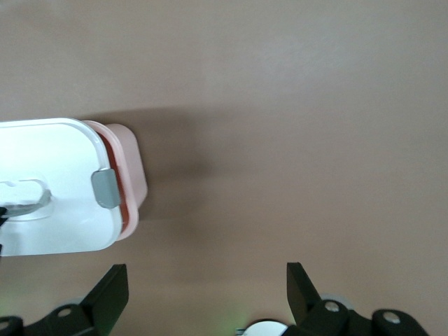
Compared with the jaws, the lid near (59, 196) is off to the left.
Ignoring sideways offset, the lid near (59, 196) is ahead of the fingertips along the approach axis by 28.1cm.
